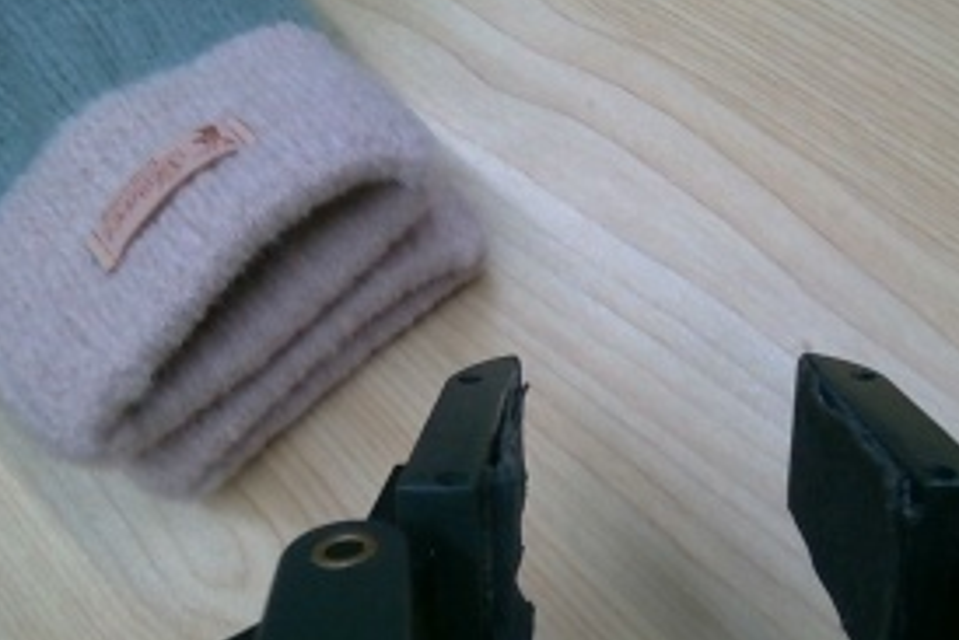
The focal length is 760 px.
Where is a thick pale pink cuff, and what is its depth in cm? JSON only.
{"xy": [127, 354], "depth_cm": 11.5}
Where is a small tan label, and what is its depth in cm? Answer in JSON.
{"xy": [222, 138], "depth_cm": 12.4}
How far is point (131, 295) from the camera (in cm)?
11.6
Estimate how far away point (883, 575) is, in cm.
7.5
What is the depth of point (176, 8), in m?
0.172
